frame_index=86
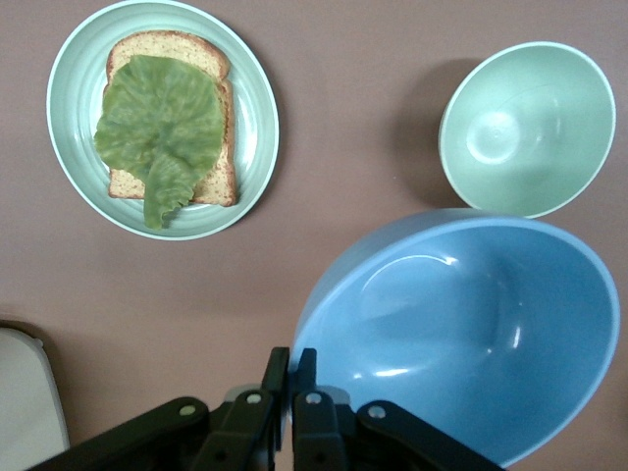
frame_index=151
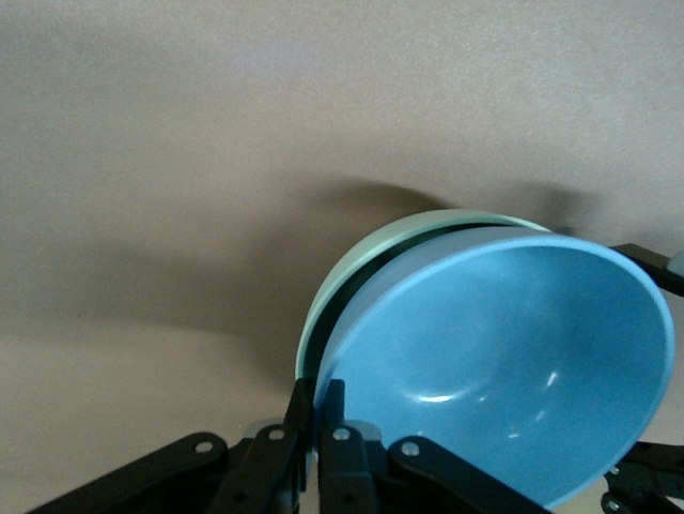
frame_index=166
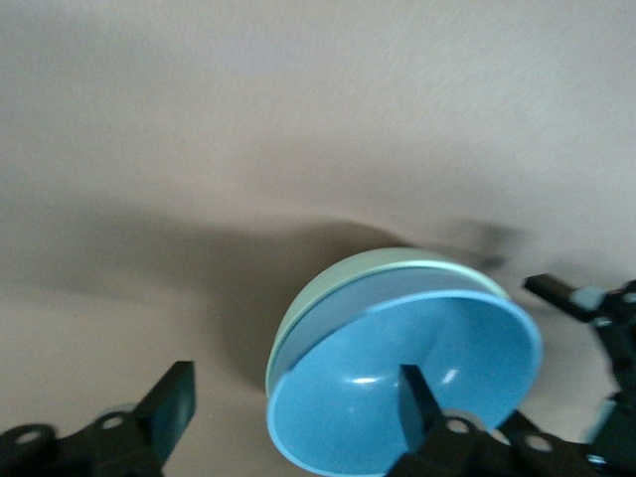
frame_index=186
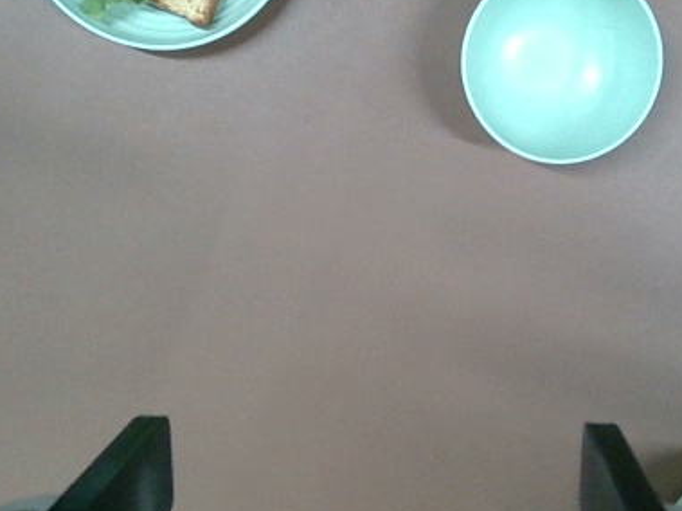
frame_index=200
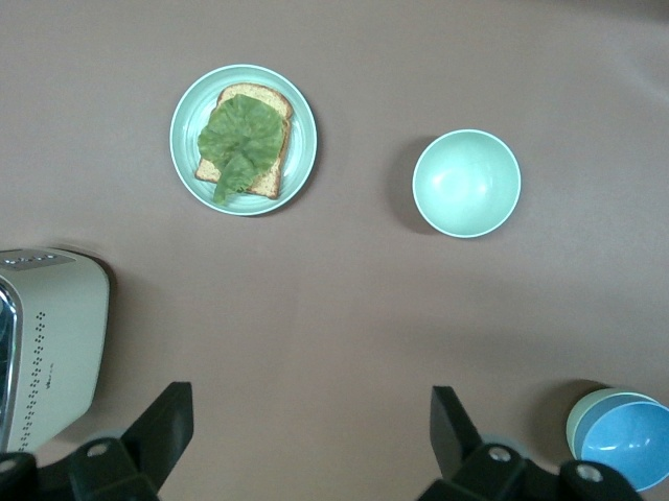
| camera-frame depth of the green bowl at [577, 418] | 0.538m |
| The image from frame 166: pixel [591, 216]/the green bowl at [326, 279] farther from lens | pixel [591, 216] |
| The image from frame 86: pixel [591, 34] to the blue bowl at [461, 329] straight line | 0.301m |
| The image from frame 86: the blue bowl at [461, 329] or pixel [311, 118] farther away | pixel [311, 118] |
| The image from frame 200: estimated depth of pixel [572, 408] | 0.584m |
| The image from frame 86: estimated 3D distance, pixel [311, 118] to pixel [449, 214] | 0.234m |
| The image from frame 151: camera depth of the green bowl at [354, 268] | 0.157m |
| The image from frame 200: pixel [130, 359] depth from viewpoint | 0.600m |
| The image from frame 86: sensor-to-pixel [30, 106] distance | 0.344m |
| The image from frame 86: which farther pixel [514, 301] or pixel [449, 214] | pixel [514, 301] |
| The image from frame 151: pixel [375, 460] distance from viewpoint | 0.113m |
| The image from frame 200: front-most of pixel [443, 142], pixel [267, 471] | pixel [443, 142] |
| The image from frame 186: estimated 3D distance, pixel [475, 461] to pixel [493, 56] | 0.318m |
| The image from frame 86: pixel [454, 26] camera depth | 0.322m |
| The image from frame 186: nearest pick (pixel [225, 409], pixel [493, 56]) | pixel [493, 56] |
